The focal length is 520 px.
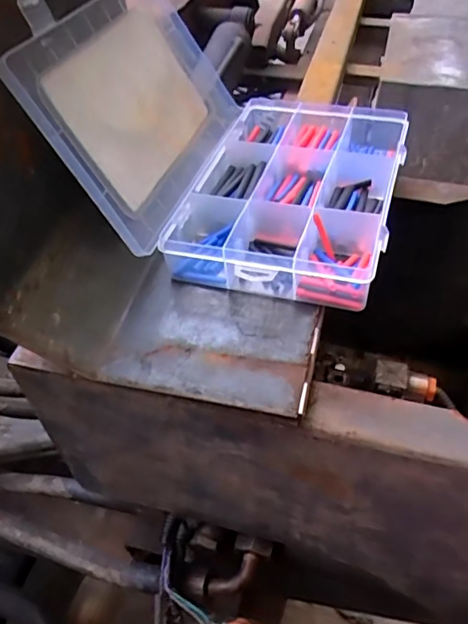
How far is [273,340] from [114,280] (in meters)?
0.112

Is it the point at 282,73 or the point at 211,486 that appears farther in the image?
the point at 282,73

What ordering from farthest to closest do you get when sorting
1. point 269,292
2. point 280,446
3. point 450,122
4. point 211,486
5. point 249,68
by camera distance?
1. point 249,68
2. point 450,122
3. point 211,486
4. point 269,292
5. point 280,446

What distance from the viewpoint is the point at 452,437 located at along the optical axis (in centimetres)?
27.3

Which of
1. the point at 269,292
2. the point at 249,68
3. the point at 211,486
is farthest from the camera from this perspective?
the point at 249,68

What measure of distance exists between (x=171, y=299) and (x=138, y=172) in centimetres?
9.2

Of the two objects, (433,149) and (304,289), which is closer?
(304,289)

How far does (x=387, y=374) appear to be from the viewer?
16.42 inches

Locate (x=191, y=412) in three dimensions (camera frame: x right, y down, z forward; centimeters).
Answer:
(-2.4, 5.6, 29.3)

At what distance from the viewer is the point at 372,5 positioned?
1.722 meters

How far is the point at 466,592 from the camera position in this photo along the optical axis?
38.1 cm

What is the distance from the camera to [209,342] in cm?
30.5

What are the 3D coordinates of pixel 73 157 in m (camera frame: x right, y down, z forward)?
(-0.091, -0.087, 0.294)

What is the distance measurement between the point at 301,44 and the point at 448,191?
146.1 cm

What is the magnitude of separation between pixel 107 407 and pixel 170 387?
0.178ft

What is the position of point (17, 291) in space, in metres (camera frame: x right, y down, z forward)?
(-0.124, -0.012, 0.298)

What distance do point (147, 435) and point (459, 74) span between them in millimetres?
1323

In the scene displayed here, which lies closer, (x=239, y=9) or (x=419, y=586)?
(x=419, y=586)

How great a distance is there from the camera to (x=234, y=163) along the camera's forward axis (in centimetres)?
40.7

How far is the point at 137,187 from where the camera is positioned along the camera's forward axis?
1.143 ft

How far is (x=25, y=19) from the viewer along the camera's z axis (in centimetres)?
27.7

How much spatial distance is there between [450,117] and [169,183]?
43.77 inches

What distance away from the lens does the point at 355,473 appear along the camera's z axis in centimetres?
29.6
